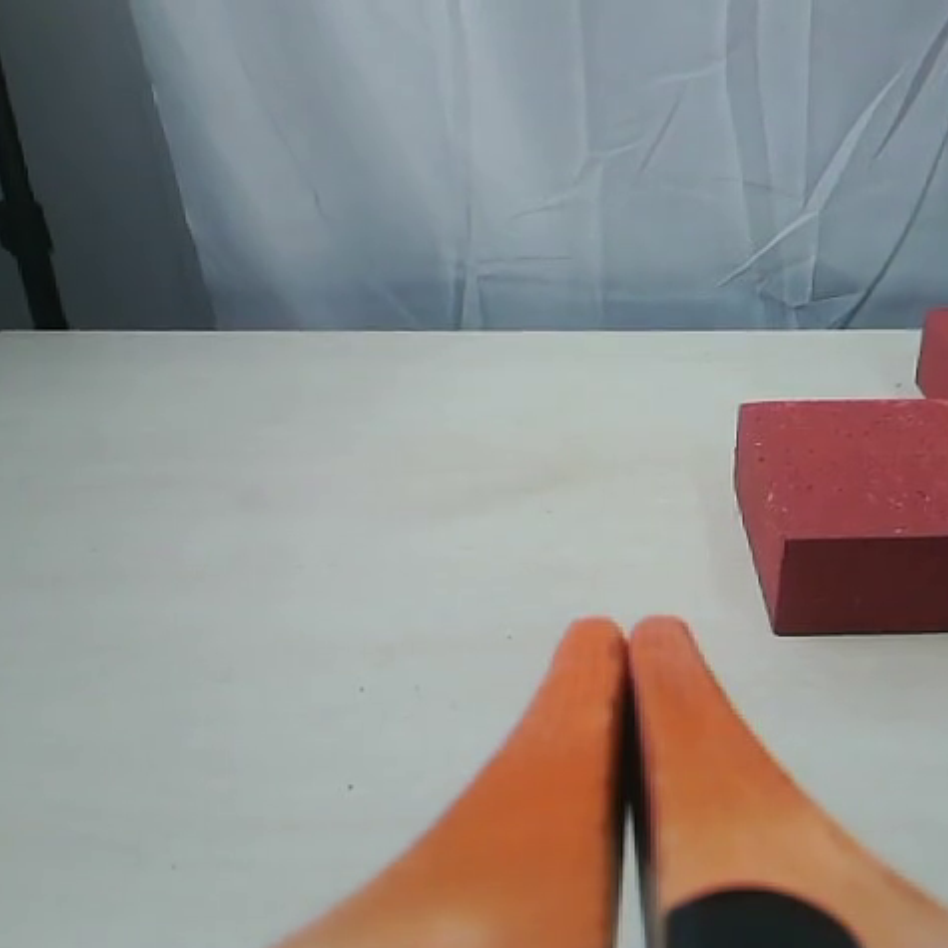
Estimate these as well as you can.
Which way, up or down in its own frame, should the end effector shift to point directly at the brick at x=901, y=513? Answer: down
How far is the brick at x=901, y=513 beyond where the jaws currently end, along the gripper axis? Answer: 265 millimeters
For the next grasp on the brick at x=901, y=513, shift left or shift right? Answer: right
